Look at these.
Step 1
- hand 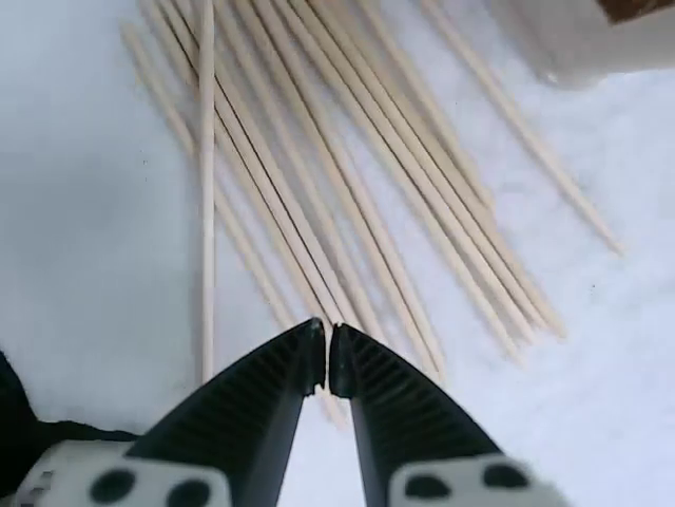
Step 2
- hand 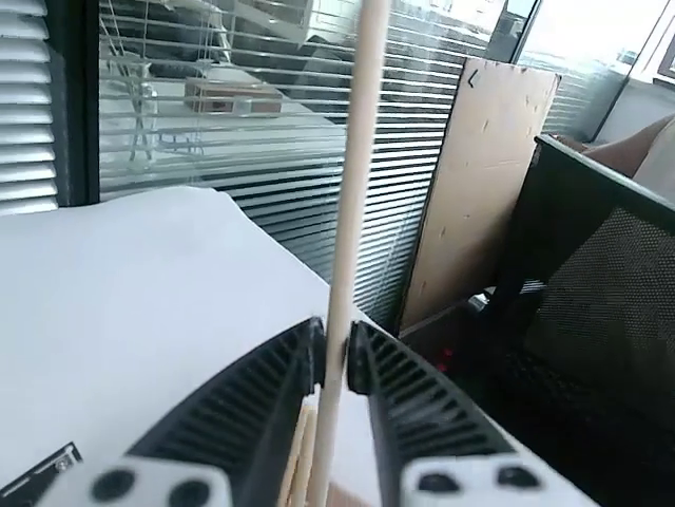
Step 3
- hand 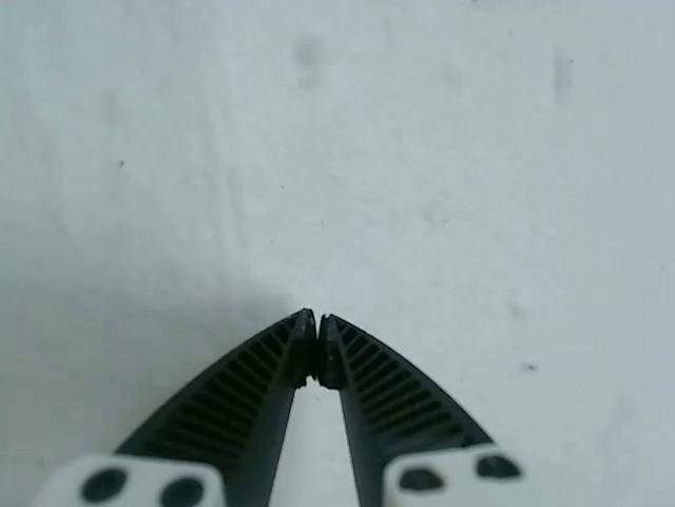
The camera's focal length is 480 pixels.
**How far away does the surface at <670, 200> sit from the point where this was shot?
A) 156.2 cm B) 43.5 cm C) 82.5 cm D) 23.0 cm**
D

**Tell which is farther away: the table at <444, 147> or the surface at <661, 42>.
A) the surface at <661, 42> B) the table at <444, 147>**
A

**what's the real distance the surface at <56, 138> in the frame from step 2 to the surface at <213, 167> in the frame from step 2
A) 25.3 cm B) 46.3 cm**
A

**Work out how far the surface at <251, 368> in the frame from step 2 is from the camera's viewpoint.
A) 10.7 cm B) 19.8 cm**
A

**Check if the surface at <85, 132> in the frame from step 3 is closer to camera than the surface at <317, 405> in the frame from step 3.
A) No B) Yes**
B

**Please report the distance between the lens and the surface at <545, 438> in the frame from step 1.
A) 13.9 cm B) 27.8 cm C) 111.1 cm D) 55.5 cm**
B

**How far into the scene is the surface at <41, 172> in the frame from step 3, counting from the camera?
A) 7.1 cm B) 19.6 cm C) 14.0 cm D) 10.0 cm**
C

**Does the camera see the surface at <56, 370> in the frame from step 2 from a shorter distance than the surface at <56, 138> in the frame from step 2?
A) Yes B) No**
A

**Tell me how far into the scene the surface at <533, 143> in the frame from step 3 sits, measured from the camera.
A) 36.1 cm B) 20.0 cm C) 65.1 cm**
B

